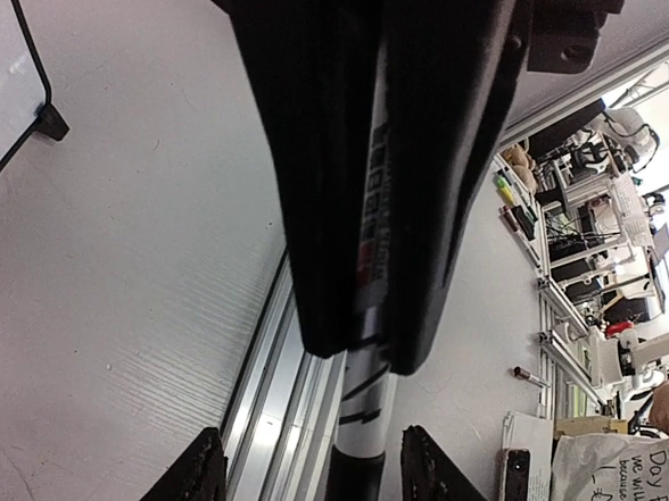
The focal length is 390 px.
Straight-line distance, pixel x=627, y=197 to pixel x=71, y=248?
a) 1836 mm
b) 3364 mm
a
Straight-line distance, pixel x=628, y=334 to pixel x=129, y=484?
a) 4092 mm
b) 1971 mm
c) 949 mm
c
Straight-line distance, pixel x=361, y=494 to pixel x=16, y=120?
a) 290 mm
b) 552 mm
c) 80 mm
d) 153 mm
a
Guess how far pixel x=71, y=248 is from the lens.
a) 1016 mm
b) 232 mm
c) 380 mm
d) 621 mm
b
distance from camera to pixel x=129, y=484?
a) 116 mm
b) 67 mm
c) 203 mm
d) 38 mm
c
Report the depth value at pixel x=627, y=197.
a) 638 mm
b) 1333 mm
b
